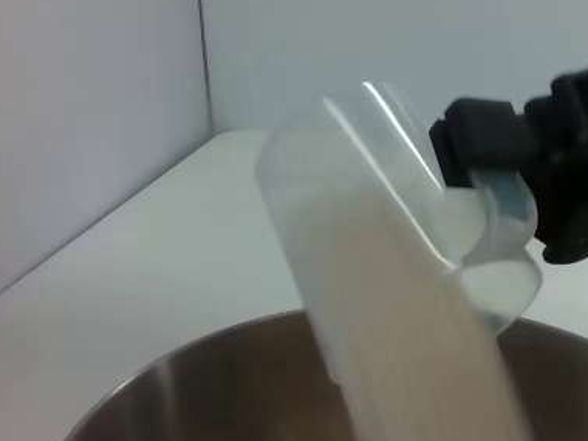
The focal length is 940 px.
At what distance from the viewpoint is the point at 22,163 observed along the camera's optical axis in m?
0.63

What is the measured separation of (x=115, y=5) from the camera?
729 millimetres

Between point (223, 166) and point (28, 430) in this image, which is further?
point (223, 166)

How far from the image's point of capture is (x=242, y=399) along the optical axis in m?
0.39

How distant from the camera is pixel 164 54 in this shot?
813 millimetres

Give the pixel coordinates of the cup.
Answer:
[395,218]

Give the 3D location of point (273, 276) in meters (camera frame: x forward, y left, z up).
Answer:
(0.622, 0.014, -0.037)

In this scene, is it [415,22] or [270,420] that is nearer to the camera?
[270,420]

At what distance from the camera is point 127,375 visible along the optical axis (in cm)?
52.1

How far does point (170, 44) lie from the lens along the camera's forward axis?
32.46 inches

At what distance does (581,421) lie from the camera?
1.180 feet

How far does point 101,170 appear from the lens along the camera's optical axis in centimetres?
72.9

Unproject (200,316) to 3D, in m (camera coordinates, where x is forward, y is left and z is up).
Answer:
(0.578, 0.057, -0.059)

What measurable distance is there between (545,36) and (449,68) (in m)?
0.09

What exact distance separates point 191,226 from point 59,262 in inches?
3.99

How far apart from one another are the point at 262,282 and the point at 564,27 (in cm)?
36.1

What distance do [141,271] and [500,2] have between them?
0.39 m

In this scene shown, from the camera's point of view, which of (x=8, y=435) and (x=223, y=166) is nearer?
(x=8, y=435)
